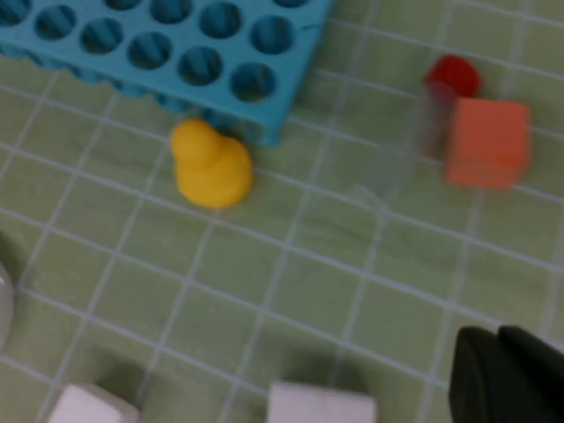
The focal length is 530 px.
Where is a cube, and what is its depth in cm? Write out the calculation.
Pixel: (486, 142)
Edge pixels: (485, 186), (494, 101)
Size in pixels = √((494 − 485)² + (186 − 101)²) = 85 px
Real size ≈ 5.0 cm
Distance = focal length × real size ÷ size in pixels = 530 × 5.0 ÷ 85 = 31.2 cm
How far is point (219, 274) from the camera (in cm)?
32.9
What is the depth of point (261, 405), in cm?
29.8
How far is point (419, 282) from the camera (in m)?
0.317
